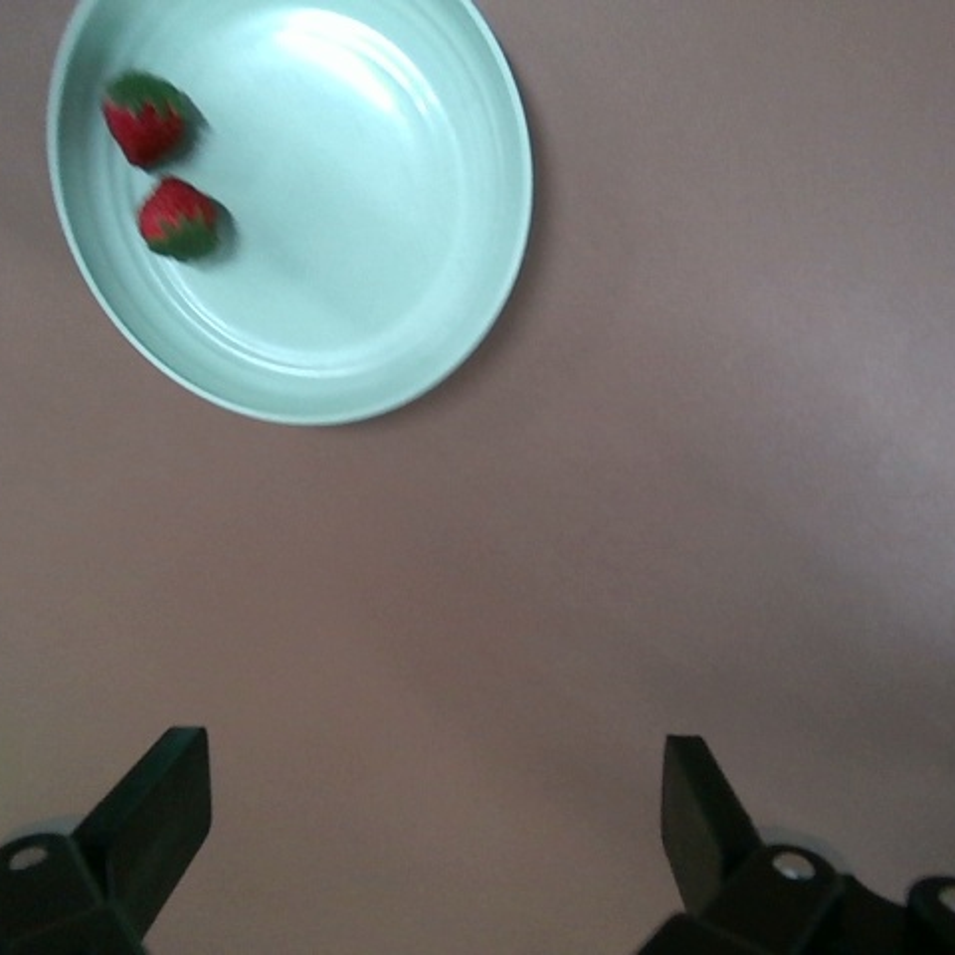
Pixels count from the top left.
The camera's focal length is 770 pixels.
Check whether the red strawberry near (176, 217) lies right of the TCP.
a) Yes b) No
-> b) No
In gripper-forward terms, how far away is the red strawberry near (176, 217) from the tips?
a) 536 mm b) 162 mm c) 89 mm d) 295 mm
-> b) 162 mm
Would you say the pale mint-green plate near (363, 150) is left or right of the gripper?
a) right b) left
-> b) left
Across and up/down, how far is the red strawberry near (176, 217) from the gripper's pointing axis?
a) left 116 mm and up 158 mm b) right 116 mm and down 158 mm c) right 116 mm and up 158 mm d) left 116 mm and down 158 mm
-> a) left 116 mm and up 158 mm
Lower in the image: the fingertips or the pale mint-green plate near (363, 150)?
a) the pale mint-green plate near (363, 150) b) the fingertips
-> b) the fingertips
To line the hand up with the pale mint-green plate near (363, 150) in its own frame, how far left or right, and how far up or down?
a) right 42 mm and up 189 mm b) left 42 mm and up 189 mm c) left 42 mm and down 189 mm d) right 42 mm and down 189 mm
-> b) left 42 mm and up 189 mm
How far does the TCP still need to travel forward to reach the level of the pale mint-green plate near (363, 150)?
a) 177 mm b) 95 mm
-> a) 177 mm
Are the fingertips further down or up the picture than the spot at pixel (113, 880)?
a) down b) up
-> b) up
